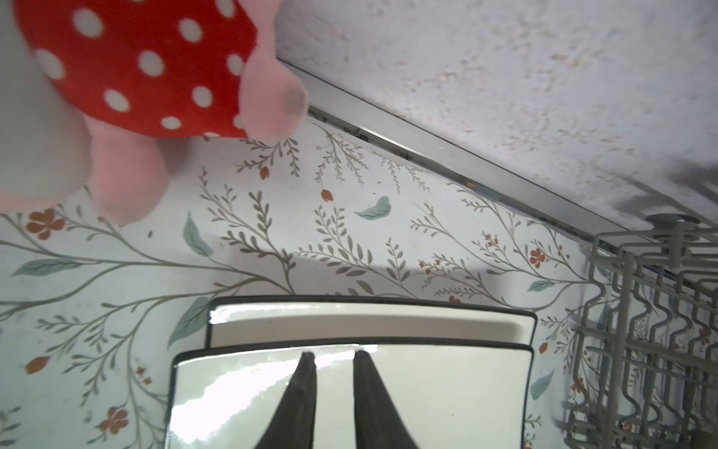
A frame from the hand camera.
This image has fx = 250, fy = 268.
Q: how about the spot at pixel [330, 364], is it farther than 60 mm from the camera
[a] No
[b] Yes
A: b
Q: how about the spot at pixel [609, 279], is it farther than 100 mm from the camera
[a] No
[b] Yes
A: b
Q: how about the spot at pixel [362, 26], is it farther than 220 mm from the camera
[a] Yes
[b] No
A: b
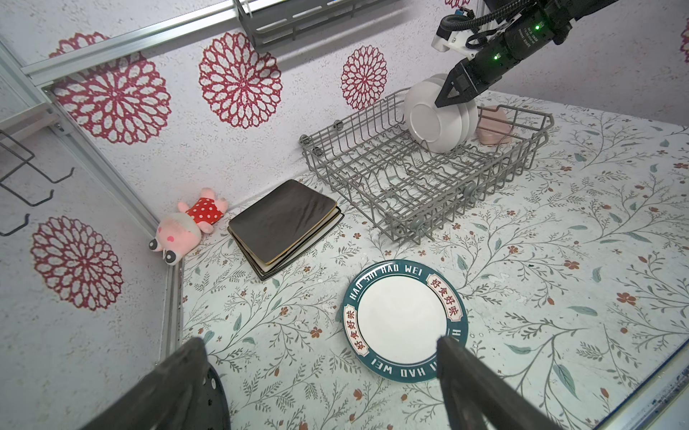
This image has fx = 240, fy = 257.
Q: how about the spot at pixel [603, 320], is it farther than 690 mm from the camera
[a] No
[b] Yes
A: a
Q: how about the spot at pixel [263, 334], is it farther than 840 mm from the camera
[a] No
[b] Yes
A: a
Q: how about the spot at pixel [66, 277], is it farther than 230 mm from the camera
[a] No
[b] Yes
A: b
